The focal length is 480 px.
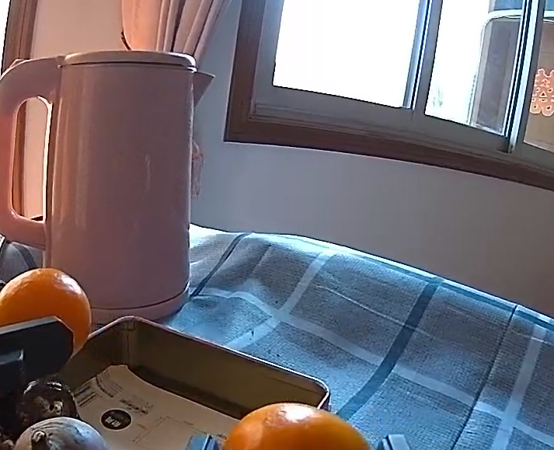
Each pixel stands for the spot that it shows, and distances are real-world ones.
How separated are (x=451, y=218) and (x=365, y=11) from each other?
29.33 inches

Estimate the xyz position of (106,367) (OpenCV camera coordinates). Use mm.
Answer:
(-117, 93, 300)

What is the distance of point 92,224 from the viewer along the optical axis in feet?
1.254

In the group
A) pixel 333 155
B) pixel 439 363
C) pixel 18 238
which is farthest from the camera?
pixel 333 155

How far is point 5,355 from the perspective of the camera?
118 mm

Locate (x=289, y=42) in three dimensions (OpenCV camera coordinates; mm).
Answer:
(31, -518, 1275)

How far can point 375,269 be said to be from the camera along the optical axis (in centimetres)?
43.4

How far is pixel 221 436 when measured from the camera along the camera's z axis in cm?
26.4

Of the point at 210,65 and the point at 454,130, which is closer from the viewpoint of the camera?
the point at 210,65

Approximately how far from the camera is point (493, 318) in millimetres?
366

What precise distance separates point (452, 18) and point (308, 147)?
0.759 meters

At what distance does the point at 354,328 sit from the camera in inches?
15.15

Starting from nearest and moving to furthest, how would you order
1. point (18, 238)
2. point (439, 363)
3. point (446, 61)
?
1. point (439, 363)
2. point (18, 238)
3. point (446, 61)

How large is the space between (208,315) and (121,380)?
127mm

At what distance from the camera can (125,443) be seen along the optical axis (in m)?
0.245

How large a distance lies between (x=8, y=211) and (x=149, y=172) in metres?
0.136

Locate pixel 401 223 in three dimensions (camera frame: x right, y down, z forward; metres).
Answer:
(0.391, -0.012, 1.481)

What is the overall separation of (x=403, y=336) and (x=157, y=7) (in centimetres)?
88.2

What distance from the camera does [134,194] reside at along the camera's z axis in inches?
15.24

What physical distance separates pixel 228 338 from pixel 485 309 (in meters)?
0.218

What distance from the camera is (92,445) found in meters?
0.187

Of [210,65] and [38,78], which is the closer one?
[38,78]

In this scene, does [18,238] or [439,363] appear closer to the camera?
[439,363]
